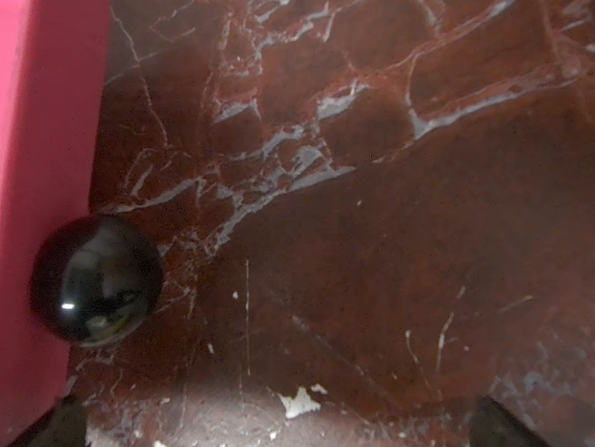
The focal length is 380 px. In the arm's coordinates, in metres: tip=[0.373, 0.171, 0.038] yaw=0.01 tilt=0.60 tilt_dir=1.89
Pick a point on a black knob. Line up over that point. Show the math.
Black knob: at (98, 275)
Spot straight below the gripper: (295, 373)
Gap right in the picture ≈ -0.037 m
Gap up in the picture ≈ 0.032 m
Picture right, in the arm's axes = (cos(yaw), sin(yaw)) = (cos(0.01), sin(0.01)) = (1.000, 0.010)
Picture up, in the arm's axes = (-sin(yaw), cos(yaw)) = (-0.010, 1.000)
Move = gap right × picture right + gap up × picture up = -0.037 × (1.000, 0.010) + 0.032 × (-0.010, 1.000) = (-0.037, 0.032) m
Target = tip + move = (0.373, 0.171) + (-0.037, 0.032) = (0.336, 0.203) m
Distance to move = √((-0.037)² + 0.032²) = 0.049 m
Lined up to begin with (within 0.02 m)? 0.049 ≥ 0.02, so no
